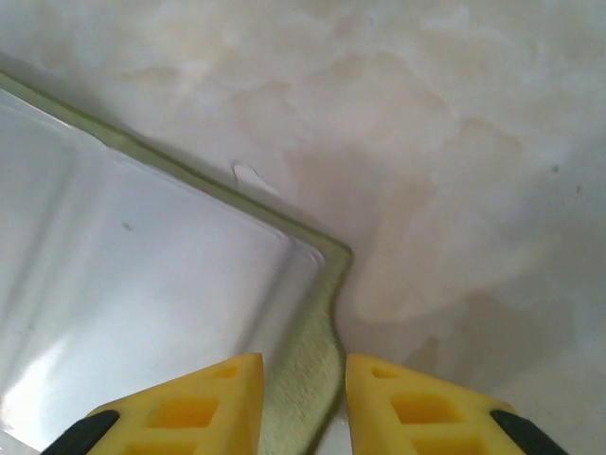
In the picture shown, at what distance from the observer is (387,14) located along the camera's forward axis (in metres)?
0.108

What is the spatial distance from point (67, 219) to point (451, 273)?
0.125m

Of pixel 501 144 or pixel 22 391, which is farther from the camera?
pixel 22 391

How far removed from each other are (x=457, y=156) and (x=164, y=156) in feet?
0.298

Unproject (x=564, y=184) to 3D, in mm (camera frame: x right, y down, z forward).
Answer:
(72, -13, 102)

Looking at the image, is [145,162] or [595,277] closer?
[595,277]

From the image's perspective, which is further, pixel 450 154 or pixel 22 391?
pixel 22 391

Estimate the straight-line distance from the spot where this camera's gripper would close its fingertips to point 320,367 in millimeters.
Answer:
22

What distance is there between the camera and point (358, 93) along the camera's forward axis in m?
0.110

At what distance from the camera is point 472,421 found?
6.1 centimetres

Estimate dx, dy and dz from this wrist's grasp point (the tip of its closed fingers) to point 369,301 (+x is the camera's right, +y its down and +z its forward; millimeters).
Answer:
(19, -14, 18)

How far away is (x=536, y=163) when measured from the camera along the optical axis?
0.103 metres

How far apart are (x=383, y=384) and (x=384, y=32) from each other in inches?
3.77

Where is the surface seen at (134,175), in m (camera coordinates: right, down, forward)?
(-0.055, -0.018, 0.122)

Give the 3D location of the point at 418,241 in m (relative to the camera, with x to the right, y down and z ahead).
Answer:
(0.034, 0.003, 0.109)

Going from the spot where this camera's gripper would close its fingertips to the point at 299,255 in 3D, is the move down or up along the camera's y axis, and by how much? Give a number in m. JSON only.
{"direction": "up", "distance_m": 0.028}

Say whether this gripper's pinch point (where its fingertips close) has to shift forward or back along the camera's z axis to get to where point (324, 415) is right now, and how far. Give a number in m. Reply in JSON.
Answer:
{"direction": "forward", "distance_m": 0.020}

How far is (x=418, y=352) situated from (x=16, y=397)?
14.1 centimetres

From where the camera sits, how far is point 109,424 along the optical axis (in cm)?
6.0

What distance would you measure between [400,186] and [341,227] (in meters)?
0.021

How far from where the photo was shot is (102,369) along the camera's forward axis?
4.95 inches

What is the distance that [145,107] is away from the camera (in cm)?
12.2

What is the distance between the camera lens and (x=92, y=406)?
12.7cm

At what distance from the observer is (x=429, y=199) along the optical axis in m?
0.108

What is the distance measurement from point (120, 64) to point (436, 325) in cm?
13.1
